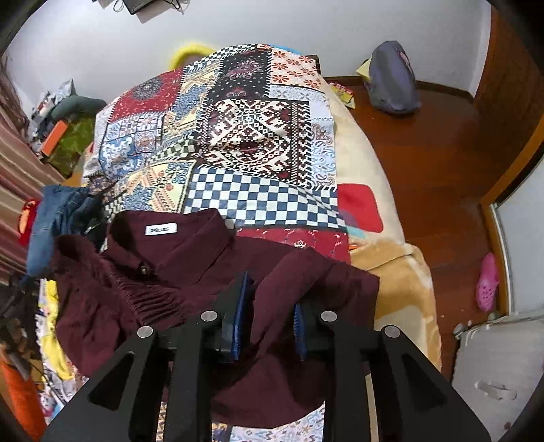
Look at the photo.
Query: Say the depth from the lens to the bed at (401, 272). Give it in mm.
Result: About 235 millimeters
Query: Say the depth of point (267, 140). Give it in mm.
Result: About 386 millimeters
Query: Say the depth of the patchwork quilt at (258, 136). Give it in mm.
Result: About 378 millimeters
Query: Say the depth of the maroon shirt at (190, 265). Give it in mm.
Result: About 265 millimeters
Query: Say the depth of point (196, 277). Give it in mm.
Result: About 265 millimeters
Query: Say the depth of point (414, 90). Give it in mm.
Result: About 795 millimeters
